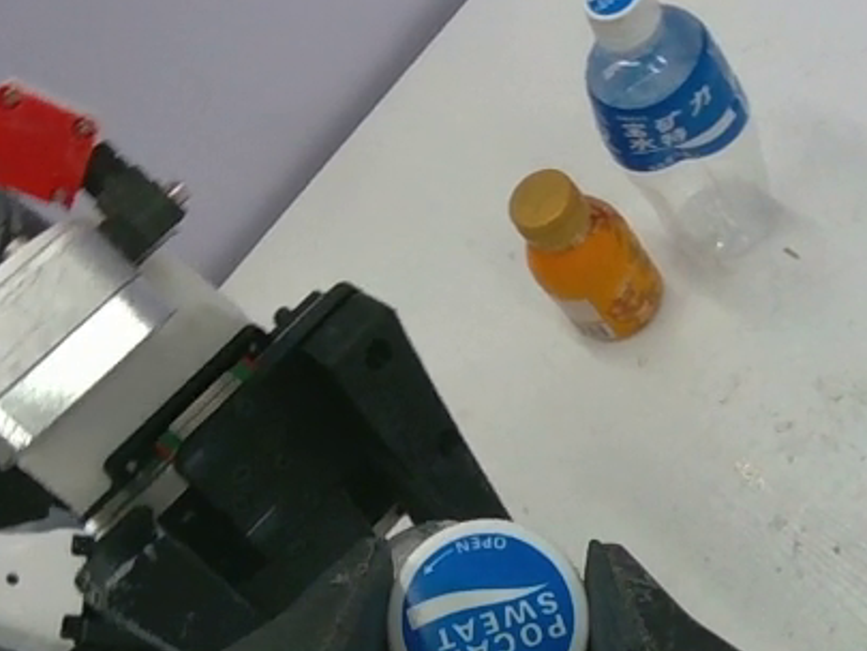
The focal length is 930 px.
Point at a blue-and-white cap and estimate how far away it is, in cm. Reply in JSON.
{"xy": [489, 598], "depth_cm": 13.2}
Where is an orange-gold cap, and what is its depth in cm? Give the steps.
Location: (546, 198)
Edges: (524, 178), (573, 243)
Span in the image = sqrt((573 - 524)^2 + (243 - 178)^2) = 81 px
True span: about 4.6 cm
Distance = focal length * true span / span in the image = 930 * 4.6 / 81 = 52.8 cm
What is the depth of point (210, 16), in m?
0.677
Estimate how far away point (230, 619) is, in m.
0.216
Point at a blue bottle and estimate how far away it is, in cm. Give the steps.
Location: (673, 108)
Edges: (608, 149), (734, 77)
Span in the image = sqrt((734 - 608)^2 + (149 - 77)^2) = 145 px
True span: about 7.2 cm
Distance = focal length * true span / span in the image = 930 * 7.2 / 145 = 46.2 cm
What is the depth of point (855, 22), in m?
0.601
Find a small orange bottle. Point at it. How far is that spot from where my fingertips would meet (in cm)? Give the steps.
Where the fingertips would meet: pixel (485, 551), depth: about 14.9 cm
Small orange bottle: pixel (596, 277), depth: about 53.8 cm
Ahead = object depth - fingertip depth = 53.8 - 14.9 = 38.9 cm
Right of the fingertips: about 5.6 cm
Down from the fingertips: about -11.1 cm
Distance = sqrt(ahead^2 + right^2 + down^2) = sqrt(38.9^2 + 5.6^2 + (-11.1)^2) = 40.8 cm
